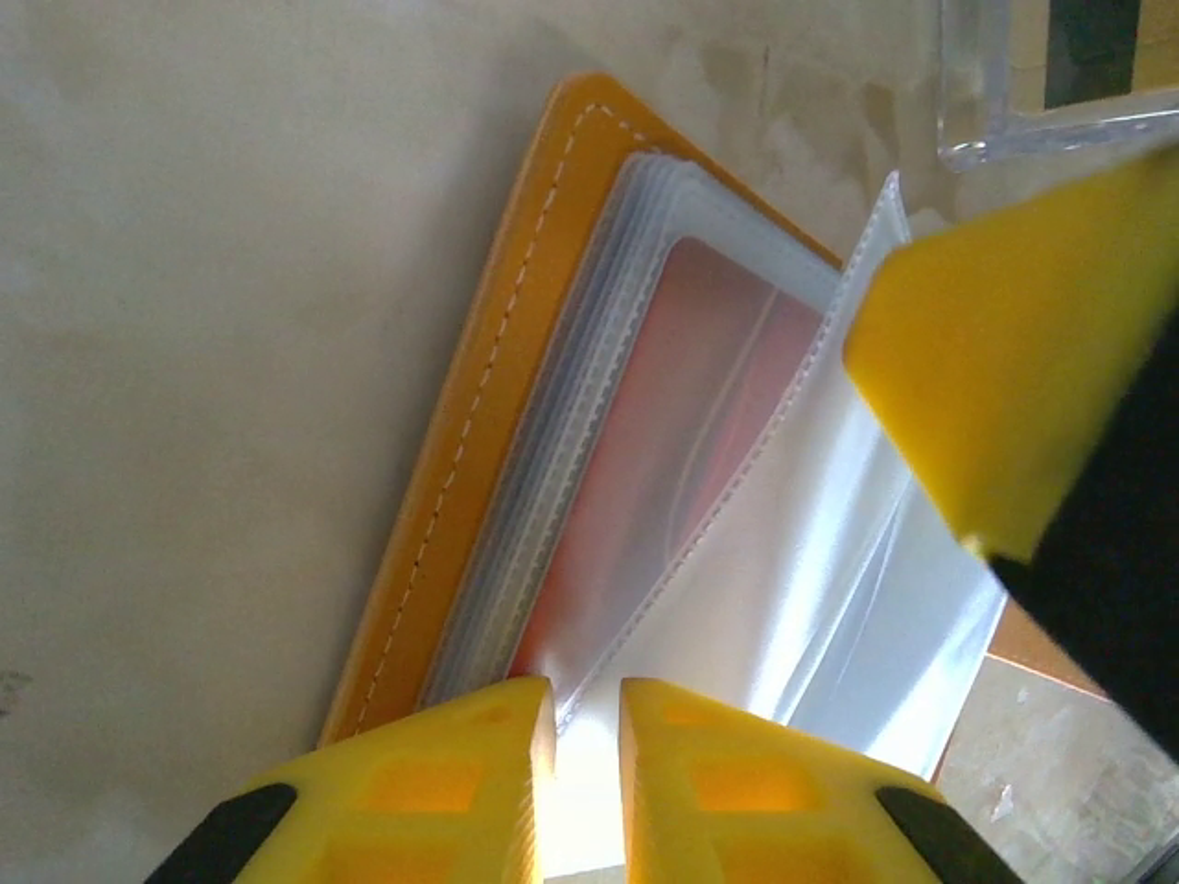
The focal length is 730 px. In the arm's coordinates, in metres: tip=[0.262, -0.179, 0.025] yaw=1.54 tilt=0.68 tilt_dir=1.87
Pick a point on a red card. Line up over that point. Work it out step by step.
Red card: pixel (673, 442)
Where the gripper would land: (555, 690)
Gap right in the image: about 0.019 m
Gap up in the image: about 0.033 m
Image right, in the arm's axes = (cos(yaw), sin(yaw)) = (cos(1.54), sin(1.54)) = (0.031, 1.000)
Image up, in the arm's axes = (-sin(yaw), cos(yaw)) = (-1.000, 0.031)
Move = gap right * image right + gap up * image up = 0.019 * (0.031, 1.000) + 0.033 * (-1.000, 0.031) = (-0.032, 0.020) m
Target = tip + move = (0.262, -0.179) + (-0.032, 0.020) = (0.230, -0.159) m
Length of the move = sqrt((-0.032)^2 + 0.020^2) = 0.038 m
Lined up before moving (within 0.02 m)? 0.038 >= 0.02, so no
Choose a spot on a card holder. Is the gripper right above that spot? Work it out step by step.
Card holder: pixel (483, 424)
Where the gripper would land: (555, 690)
Gap right in the image: about -0.010 m
Gap up in the image: about 0.039 m
Image right, in the arm's axes = (cos(yaw), sin(yaw)) = (cos(1.54), sin(1.54)) = (0.031, 1.000)
Image up, in the arm's axes = (-sin(yaw), cos(yaw)) = (-1.000, 0.031)
Move = gap right * image right + gap up * image up = -0.010 * (0.031, 1.000) + 0.039 * (-1.000, 0.031) = (-0.039, -0.009) m
Target = tip + move = (0.262, -0.179) + (-0.039, -0.009) = (0.223, -0.188) m
Length of the move = sqrt((-0.039)^2 + (-0.009)^2) = 0.040 m
Lined up (within 0.02 m)? 0.040 >= 0.02, so no
